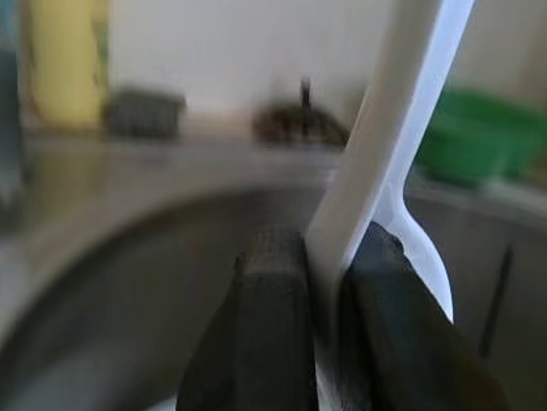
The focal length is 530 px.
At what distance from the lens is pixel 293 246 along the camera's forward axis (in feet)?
0.254

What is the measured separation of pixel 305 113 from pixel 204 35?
0.312 ft

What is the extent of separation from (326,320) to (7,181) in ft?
0.792

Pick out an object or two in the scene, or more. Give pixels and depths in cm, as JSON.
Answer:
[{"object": "white utensil handle", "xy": [416, 66], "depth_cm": 6.4}]

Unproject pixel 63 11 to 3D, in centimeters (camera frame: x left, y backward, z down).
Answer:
(12.7, -31.7, -11.7)

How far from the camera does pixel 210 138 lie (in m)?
0.393

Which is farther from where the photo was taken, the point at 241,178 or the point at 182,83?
the point at 182,83

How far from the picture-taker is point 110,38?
369 millimetres

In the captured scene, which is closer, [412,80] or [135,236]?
[412,80]

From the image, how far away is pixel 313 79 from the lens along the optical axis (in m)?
0.428

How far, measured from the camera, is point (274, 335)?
62 mm

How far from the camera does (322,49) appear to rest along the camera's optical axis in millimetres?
418

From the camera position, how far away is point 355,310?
69mm

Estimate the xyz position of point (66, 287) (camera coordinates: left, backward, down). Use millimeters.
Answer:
(91, -231, 36)

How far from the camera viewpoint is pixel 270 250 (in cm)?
7.5

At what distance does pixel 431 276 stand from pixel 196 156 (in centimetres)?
28.7

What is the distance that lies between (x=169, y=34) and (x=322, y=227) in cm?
33.7

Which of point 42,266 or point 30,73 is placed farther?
point 30,73
